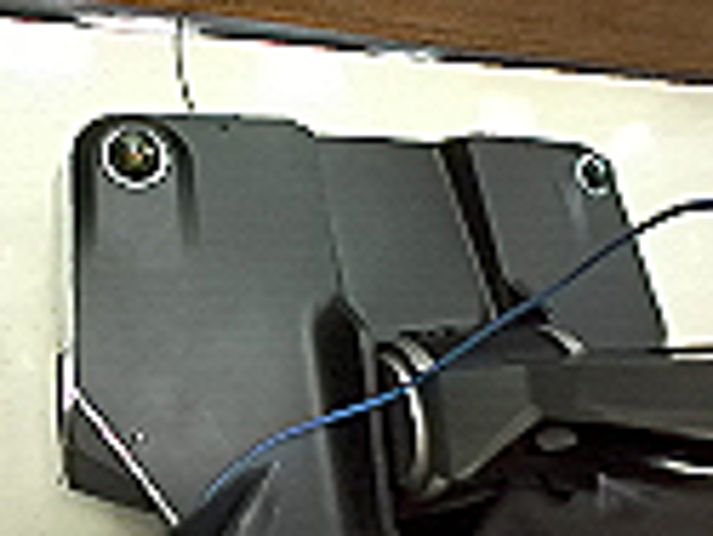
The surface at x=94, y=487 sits 40.7cm from the camera.
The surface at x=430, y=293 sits 56.0cm from the camera.
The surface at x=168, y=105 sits 76.3cm from the camera.
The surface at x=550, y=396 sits 30.1cm from the camera.
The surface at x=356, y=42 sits 93.6cm from the camera.
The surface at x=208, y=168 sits 47.8cm from the camera.
